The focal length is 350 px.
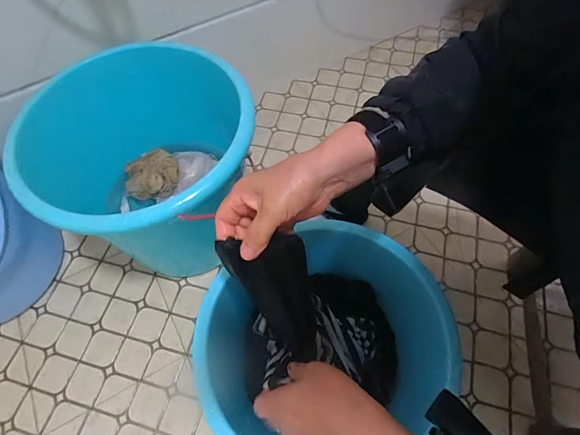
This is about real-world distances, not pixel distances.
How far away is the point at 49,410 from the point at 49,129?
551 millimetres

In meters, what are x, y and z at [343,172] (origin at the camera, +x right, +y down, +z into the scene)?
(0.050, -0.042, 0.333)

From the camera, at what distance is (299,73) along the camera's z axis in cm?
125.9

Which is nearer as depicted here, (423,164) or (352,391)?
(352,391)

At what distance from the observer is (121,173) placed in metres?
0.83

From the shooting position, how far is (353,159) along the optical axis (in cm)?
33.3

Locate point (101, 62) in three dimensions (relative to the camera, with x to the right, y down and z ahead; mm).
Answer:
(-333, -273, 627)

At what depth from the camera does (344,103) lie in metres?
1.10

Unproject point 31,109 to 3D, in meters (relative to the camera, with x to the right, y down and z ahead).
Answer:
(-0.439, -0.184, 0.603)

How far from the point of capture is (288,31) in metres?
1.08

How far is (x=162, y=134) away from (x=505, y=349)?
2.904 feet

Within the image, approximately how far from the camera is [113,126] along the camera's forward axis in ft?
2.43

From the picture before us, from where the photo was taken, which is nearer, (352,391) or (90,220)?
(352,391)

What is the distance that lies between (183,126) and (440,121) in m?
0.64

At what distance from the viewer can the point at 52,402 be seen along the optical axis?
2.338 feet

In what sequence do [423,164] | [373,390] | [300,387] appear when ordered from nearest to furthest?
[300,387]
[423,164]
[373,390]

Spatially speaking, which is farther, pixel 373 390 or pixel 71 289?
pixel 71 289

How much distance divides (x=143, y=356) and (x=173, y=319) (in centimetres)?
9.2

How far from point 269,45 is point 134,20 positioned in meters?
0.40

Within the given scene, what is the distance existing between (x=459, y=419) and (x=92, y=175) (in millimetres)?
809

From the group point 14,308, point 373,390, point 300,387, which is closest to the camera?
point 300,387

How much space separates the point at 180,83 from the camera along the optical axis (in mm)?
739

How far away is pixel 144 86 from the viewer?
0.71 meters
